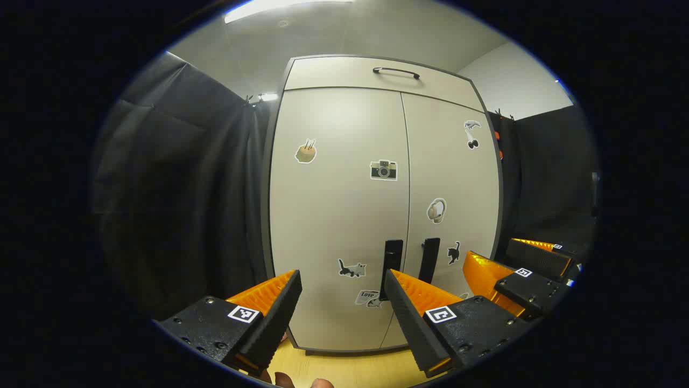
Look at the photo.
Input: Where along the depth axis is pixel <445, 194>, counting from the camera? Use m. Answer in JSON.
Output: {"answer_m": 0.288}
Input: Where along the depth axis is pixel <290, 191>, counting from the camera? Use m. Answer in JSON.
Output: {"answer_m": 0.280}
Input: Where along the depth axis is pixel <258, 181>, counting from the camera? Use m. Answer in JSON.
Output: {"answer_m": 0.843}
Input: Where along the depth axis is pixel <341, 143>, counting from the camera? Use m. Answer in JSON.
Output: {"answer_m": 0.283}
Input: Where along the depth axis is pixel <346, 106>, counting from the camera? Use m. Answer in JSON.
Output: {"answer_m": 0.285}
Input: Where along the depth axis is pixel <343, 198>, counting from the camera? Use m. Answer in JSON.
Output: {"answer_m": 0.282}
